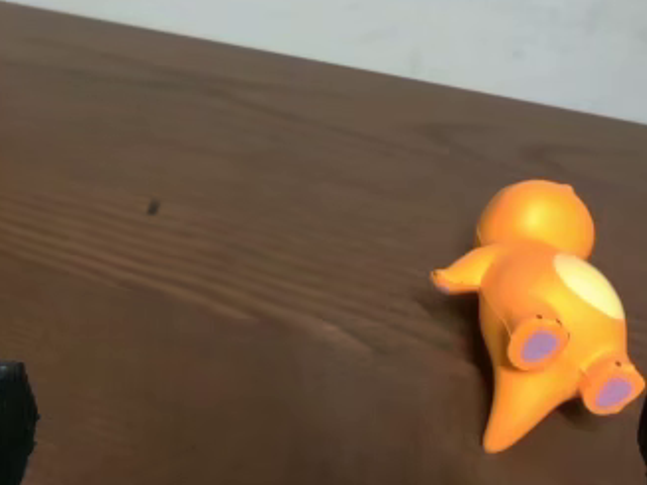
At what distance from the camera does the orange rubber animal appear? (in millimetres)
268 mm
